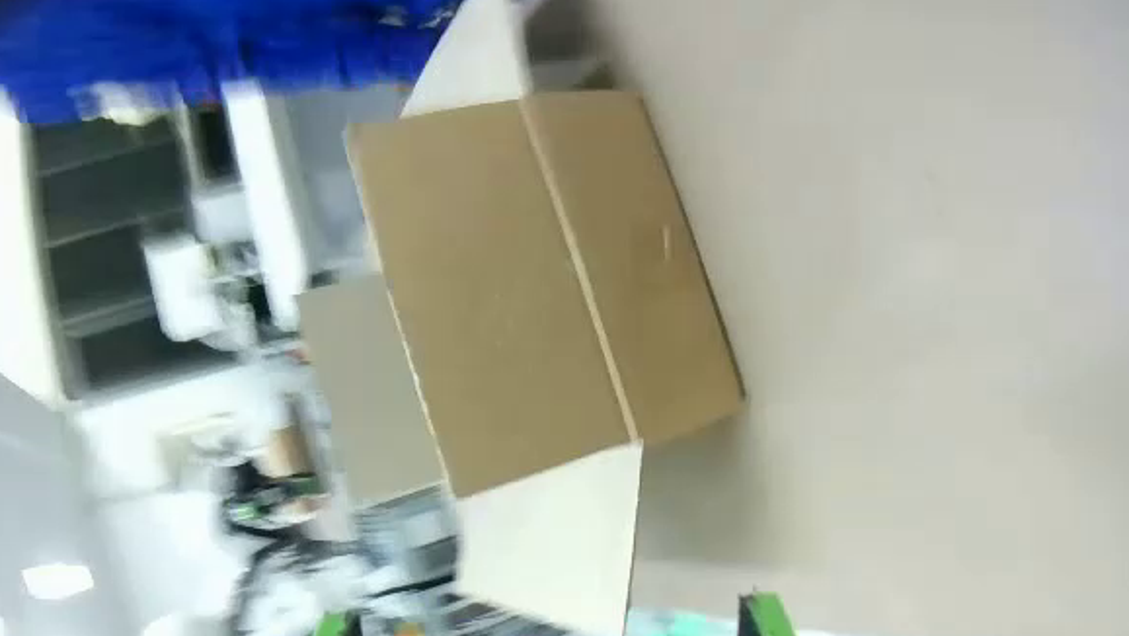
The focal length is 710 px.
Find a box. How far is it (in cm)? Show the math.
Pixel: (550, 317)
Edge pixels: (450, 111), (601, 634)
Apparent span = √((601 − 450)² + (634 − 111)²) = 544 px
Actual span ≈ 36.0 cm
Depth = focal length × actual span ÷ apparent span = 710 × 36.0 ÷ 544 = 47.0 cm
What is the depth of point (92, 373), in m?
5.000
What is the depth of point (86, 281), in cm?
495.1
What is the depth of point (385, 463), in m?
0.690
